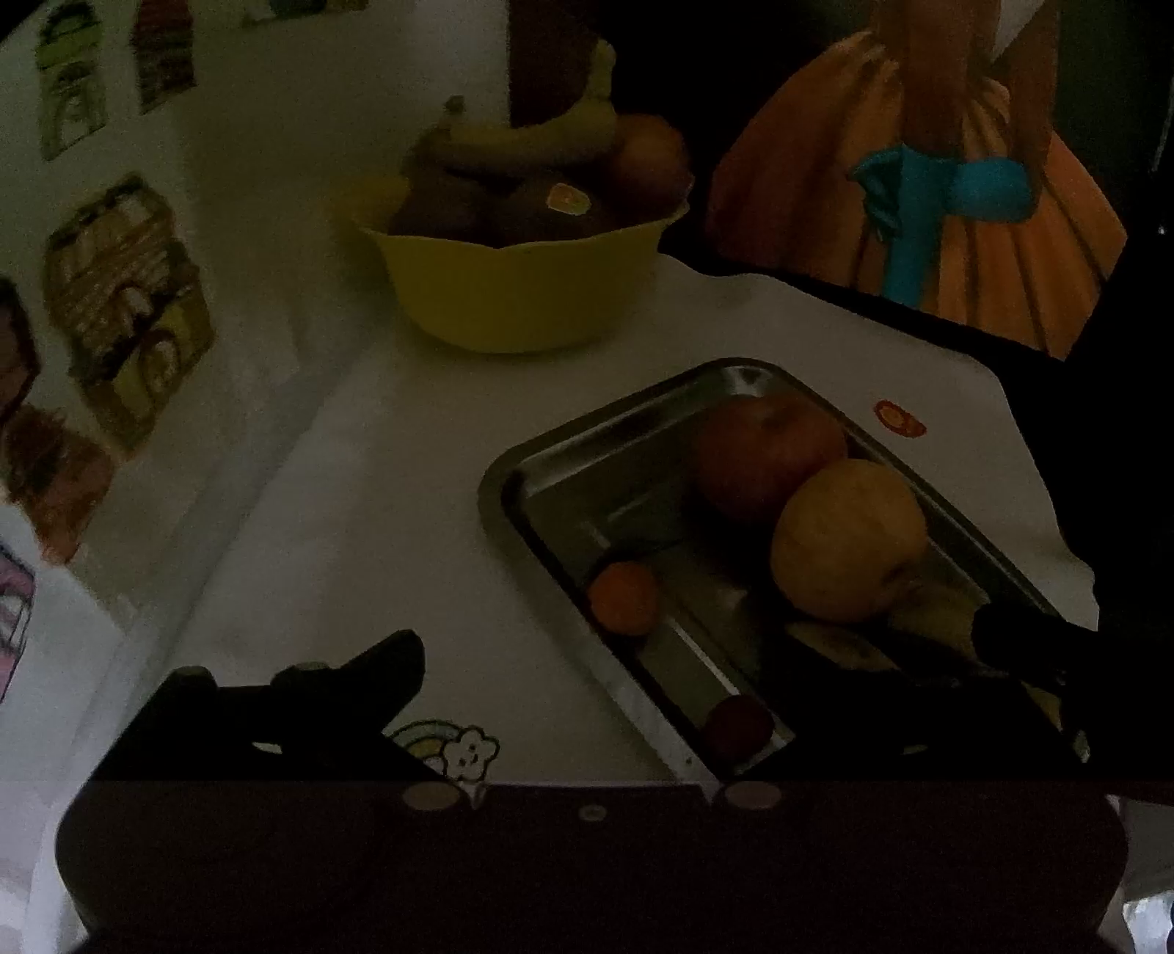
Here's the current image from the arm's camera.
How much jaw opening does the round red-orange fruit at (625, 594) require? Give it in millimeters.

28 mm

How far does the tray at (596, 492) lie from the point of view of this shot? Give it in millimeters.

270 mm

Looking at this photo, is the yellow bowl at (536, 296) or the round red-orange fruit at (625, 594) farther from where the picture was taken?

the yellow bowl

